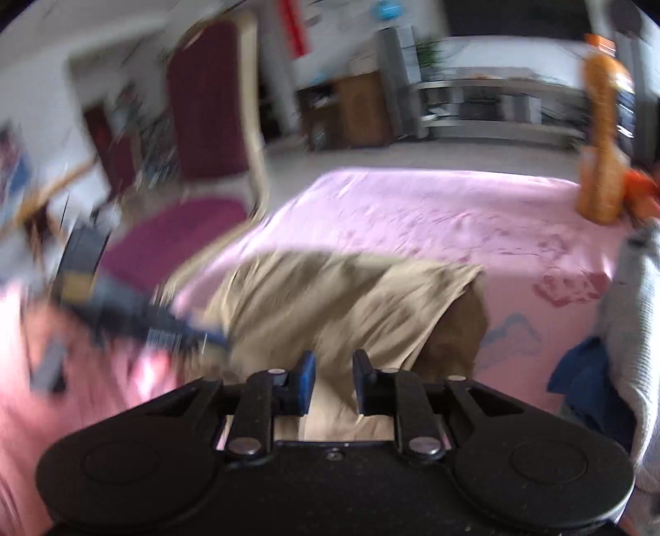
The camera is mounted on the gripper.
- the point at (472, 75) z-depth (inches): 66.9
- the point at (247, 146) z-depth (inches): 23.9
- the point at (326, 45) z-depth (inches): 82.9
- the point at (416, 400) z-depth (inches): 2.9
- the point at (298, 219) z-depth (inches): 24.8
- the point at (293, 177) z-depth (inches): 78.6
